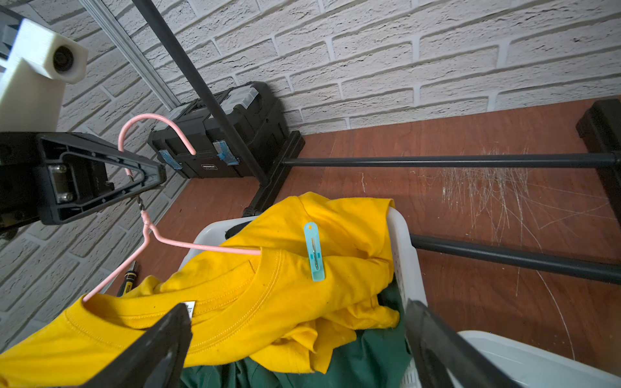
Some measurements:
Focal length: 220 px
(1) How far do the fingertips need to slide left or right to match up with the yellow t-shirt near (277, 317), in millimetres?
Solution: Left: 24 millimetres.
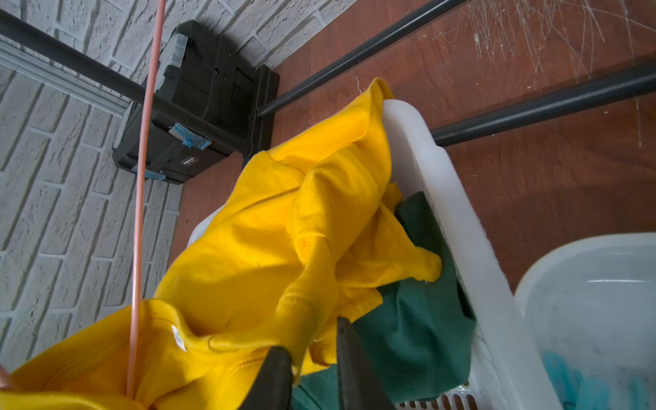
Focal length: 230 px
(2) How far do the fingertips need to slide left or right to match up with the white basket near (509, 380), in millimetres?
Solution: Right: 83 millimetres.
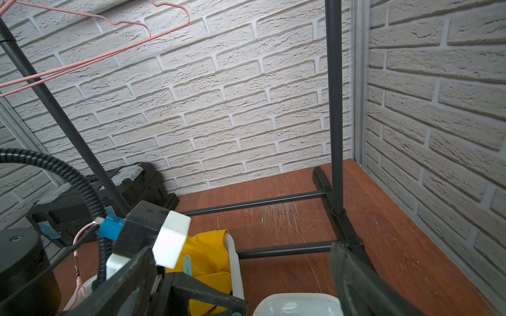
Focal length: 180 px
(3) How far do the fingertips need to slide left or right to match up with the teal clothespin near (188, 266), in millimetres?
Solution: Left: 104 millimetres.
